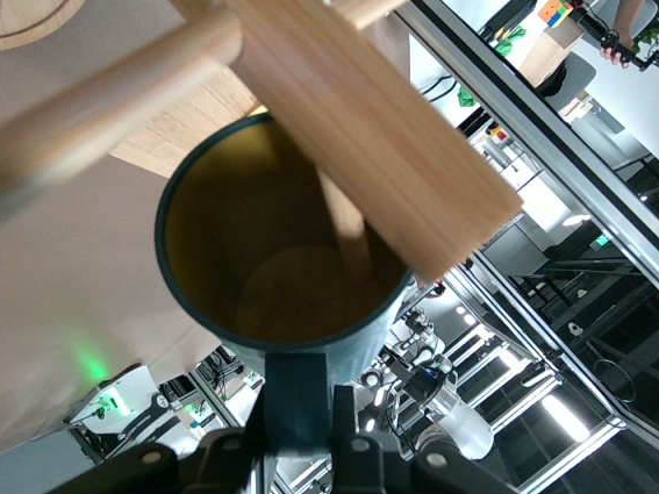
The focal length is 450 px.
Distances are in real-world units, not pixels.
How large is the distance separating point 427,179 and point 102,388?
120.7 centimetres

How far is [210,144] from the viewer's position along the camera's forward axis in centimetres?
14.5

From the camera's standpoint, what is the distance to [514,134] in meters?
0.543

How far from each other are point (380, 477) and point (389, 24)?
66.6cm

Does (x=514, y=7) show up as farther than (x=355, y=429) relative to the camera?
Yes

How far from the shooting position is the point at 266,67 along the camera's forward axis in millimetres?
90

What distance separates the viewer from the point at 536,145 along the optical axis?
1.733 ft

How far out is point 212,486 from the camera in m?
0.093

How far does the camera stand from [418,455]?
0.112m

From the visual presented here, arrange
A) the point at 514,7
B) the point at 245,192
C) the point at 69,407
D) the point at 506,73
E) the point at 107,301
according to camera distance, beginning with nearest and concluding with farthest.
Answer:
the point at 245,192, the point at 506,73, the point at 107,301, the point at 514,7, the point at 69,407

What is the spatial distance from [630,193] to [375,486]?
1.773 feet

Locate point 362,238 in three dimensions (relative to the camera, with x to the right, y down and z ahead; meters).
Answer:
(0.011, -0.003, 0.155)

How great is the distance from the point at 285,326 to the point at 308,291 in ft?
0.061

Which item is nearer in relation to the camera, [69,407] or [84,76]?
[84,76]

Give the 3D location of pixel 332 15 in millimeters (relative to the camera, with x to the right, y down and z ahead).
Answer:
(1, -45, 88)

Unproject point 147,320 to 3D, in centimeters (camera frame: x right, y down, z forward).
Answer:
(-38.6, 15.5, 95.3)

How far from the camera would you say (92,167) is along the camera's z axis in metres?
0.456

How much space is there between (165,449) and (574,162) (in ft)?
1.766

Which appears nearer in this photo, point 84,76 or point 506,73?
point 84,76

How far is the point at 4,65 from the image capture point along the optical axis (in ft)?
1.020

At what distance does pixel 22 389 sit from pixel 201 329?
626mm

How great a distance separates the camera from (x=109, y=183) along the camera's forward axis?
0.493m

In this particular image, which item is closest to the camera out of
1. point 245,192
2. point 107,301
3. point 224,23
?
point 224,23
